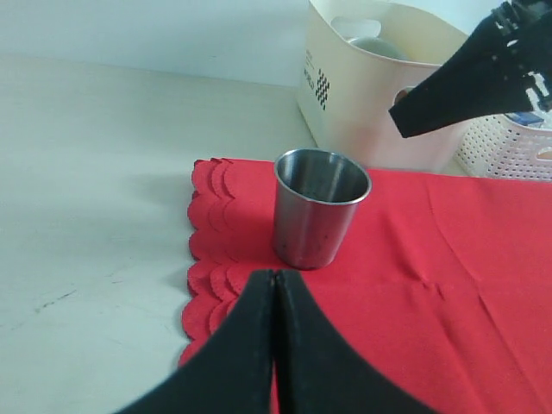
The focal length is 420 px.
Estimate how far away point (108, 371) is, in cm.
26.9
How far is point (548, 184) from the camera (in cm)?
49.6
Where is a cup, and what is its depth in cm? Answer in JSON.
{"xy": [323, 185], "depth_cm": 36.0}
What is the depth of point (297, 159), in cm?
34.7
